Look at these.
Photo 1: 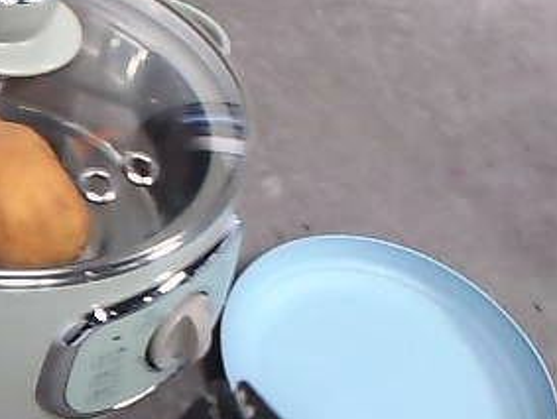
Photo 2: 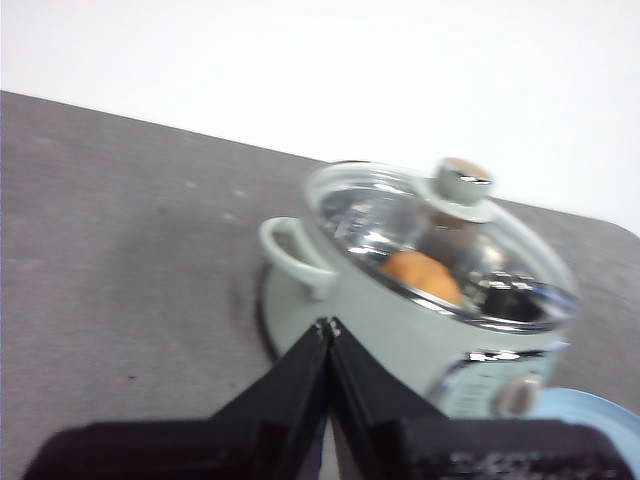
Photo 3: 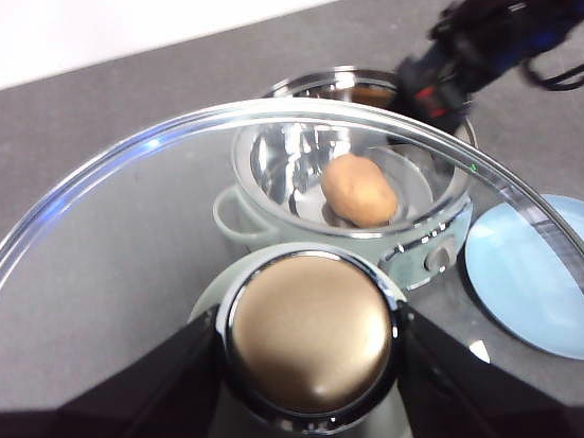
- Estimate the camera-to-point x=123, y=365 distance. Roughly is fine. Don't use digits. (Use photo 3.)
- Four hundred eighty-three millimetres
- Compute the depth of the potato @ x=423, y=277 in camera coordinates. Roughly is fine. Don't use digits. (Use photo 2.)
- Three hundred sixty-eight millimetres
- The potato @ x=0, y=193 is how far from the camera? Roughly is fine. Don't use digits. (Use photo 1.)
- Three hundred ninety-one millimetres
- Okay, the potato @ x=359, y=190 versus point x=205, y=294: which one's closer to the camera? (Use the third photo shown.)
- Point x=205, y=294
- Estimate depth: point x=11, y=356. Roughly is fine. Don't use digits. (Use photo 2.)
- Three hundred thirteen millimetres
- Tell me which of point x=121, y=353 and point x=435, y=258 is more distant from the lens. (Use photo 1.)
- Point x=435, y=258
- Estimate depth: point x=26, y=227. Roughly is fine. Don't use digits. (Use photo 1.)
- Three hundred ninety-one millimetres
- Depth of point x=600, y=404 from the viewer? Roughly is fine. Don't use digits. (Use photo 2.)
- Four hundred forty-two millimetres
